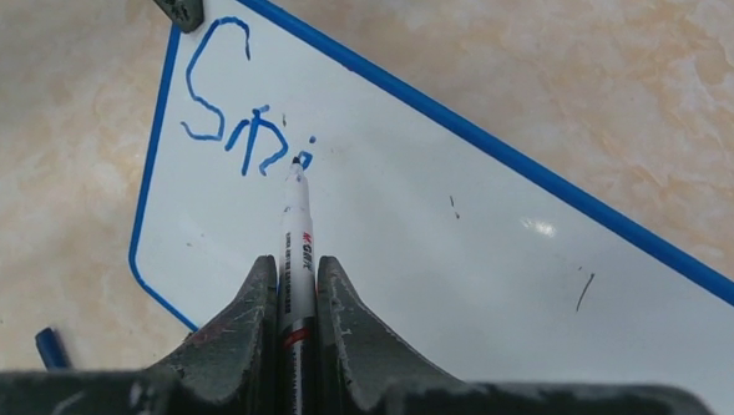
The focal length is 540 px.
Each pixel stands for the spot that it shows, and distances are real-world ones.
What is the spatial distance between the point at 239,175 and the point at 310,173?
0.141 ft

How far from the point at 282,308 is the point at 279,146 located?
0.517 ft

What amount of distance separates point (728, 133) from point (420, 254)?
0.949 feet

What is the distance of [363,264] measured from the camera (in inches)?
10.09

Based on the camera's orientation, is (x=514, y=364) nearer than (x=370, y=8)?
Yes

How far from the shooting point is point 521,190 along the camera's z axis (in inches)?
8.22

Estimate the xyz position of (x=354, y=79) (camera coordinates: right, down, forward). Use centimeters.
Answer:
(-0.6, -5.2, 21.7)

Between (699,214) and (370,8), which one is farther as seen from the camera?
(370,8)

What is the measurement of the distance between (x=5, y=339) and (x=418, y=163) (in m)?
0.325

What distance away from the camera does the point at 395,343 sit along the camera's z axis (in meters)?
0.087

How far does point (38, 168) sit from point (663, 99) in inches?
18.43

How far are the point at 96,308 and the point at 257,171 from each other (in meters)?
0.191

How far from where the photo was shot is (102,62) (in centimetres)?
41.1

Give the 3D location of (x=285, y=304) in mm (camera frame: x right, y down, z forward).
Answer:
(-16, 19, 103)

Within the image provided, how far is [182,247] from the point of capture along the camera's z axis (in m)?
0.310

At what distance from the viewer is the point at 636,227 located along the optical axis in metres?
0.199

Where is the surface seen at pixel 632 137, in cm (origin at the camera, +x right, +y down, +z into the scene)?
(18.7, -5.0, 39.9)

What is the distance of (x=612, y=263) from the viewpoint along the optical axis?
206 millimetres

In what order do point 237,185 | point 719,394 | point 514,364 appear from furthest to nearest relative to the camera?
point 237,185 > point 514,364 > point 719,394

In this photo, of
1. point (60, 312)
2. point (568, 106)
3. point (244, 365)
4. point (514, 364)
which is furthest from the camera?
point (568, 106)

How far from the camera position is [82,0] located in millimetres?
425

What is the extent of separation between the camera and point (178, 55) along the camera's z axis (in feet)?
0.825

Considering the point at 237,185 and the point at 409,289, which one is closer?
the point at 409,289
